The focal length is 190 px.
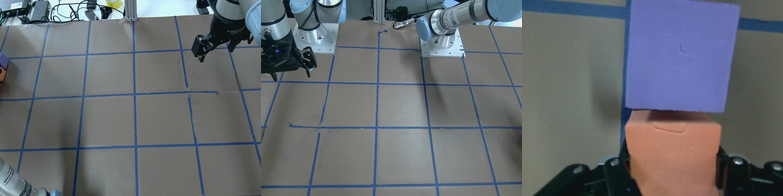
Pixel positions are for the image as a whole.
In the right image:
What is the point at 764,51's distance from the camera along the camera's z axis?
0.537 ft

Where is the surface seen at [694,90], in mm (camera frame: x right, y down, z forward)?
(22, -4, 102)

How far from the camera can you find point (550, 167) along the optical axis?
0.175 metres

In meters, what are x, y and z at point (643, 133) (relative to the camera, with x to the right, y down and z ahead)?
(-0.006, 0.022, 0.118)

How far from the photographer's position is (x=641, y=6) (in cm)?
9.4

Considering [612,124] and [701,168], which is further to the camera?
[612,124]

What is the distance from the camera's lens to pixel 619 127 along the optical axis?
172 millimetres

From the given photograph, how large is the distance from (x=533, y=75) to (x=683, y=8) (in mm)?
140

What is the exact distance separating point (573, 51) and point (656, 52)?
0.316ft

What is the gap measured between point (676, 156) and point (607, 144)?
7.8 cm

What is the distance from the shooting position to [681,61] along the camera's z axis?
0.099 metres

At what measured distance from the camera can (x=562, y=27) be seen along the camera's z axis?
0.523 feet

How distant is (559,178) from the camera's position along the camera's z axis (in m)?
0.099

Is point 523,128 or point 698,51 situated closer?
point 698,51

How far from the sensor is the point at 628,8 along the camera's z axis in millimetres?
161

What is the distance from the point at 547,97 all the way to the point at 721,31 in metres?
0.151

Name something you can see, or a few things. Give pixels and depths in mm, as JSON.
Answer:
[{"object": "orange cube", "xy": [673, 151], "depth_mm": 120}]

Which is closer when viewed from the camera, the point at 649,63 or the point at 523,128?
the point at 649,63
